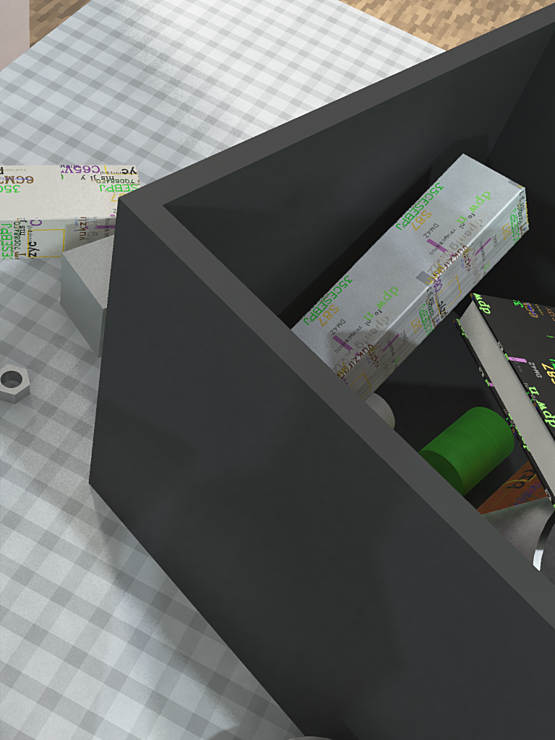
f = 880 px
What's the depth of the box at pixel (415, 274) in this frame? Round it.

45 cm

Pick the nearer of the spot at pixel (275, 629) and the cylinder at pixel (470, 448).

the spot at pixel (275, 629)

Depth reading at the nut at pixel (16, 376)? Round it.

52 cm

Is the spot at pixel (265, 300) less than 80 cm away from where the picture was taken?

yep

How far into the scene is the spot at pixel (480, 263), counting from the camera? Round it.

47 cm

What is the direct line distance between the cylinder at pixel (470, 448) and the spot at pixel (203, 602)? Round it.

18 cm

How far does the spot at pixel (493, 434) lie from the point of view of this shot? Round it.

53 cm

